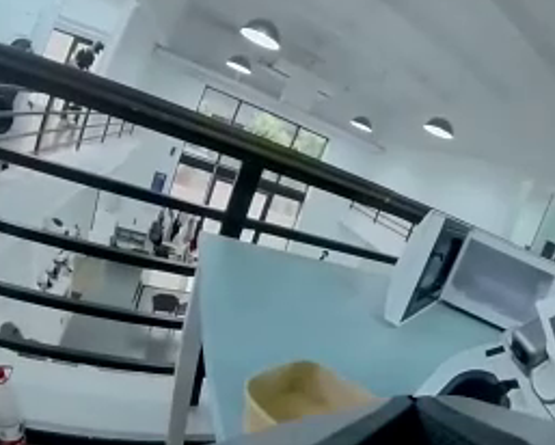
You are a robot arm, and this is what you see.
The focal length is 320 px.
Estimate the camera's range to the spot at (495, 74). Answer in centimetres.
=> 430.9 centimetres.
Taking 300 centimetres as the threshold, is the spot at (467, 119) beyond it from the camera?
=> Yes.
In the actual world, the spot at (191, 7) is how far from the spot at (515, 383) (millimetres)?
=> 7031 millimetres.
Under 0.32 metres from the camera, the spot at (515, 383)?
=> Yes.
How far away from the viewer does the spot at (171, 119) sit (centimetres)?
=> 84.7 centimetres.
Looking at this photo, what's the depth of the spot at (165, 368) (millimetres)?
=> 1195 millimetres.
